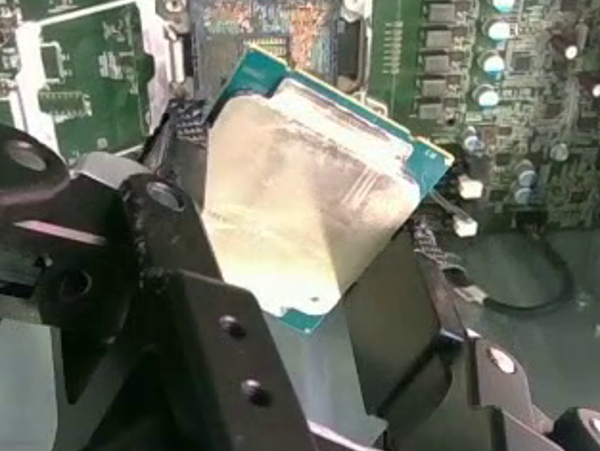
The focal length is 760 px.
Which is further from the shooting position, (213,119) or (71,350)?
(213,119)

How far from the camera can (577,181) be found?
353mm

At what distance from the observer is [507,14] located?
30.8cm

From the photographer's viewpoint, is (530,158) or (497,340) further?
(530,158)

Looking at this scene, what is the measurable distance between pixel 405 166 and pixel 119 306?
0.063 m

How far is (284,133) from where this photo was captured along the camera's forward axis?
0.139 meters

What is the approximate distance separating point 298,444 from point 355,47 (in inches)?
10.02

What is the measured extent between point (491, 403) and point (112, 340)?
0.179ft

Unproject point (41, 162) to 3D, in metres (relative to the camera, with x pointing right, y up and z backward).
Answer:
(-0.035, 0.009, -0.102)

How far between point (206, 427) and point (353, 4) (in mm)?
253

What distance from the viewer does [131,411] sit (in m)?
0.089

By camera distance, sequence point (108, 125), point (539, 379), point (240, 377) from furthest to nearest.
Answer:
point (108, 125)
point (539, 379)
point (240, 377)

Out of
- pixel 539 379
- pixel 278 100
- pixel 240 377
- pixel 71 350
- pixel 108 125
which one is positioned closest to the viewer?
pixel 240 377

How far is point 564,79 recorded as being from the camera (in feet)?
1.068

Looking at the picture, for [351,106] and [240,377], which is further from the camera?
[351,106]

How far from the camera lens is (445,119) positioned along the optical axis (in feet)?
1.089

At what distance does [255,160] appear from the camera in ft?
0.464

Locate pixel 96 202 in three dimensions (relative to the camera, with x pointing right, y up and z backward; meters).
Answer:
(-0.030, 0.003, -0.112)

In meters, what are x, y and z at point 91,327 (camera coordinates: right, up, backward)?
(-0.030, -0.015, -0.107)

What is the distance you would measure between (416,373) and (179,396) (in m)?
0.061

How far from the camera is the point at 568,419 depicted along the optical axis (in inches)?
4.46

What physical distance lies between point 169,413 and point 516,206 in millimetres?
303

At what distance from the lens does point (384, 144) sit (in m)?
0.142
